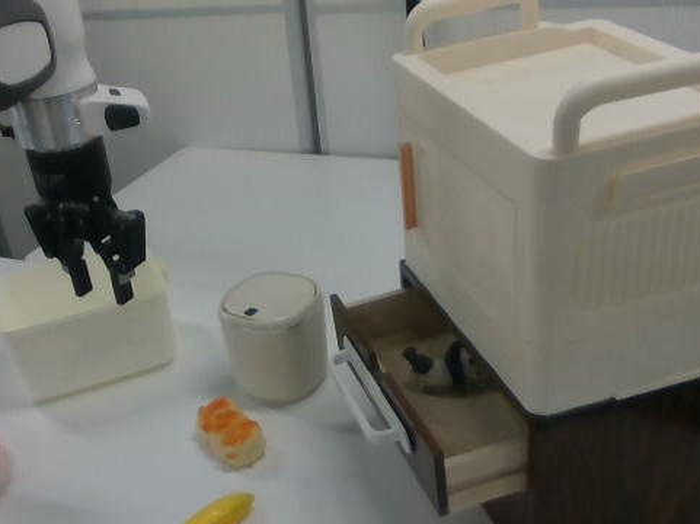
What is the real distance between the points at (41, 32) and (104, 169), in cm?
15.4
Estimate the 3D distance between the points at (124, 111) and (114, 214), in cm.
10.1
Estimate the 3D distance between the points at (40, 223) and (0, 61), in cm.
23.5
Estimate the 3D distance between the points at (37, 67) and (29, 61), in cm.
0.9
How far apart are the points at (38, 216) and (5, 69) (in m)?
0.225
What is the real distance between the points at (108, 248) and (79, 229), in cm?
3.4
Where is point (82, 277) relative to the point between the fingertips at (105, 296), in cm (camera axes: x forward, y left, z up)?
0.4, 2.6, 2.1
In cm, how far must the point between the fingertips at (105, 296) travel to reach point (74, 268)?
4.3
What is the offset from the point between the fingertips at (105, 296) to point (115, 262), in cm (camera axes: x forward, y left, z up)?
-5.1, -2.1, 3.1
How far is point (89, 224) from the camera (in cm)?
88.2
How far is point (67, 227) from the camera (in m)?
0.901
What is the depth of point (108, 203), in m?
0.878
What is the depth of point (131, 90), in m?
0.861
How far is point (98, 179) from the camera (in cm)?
86.0
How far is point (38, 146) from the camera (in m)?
0.821
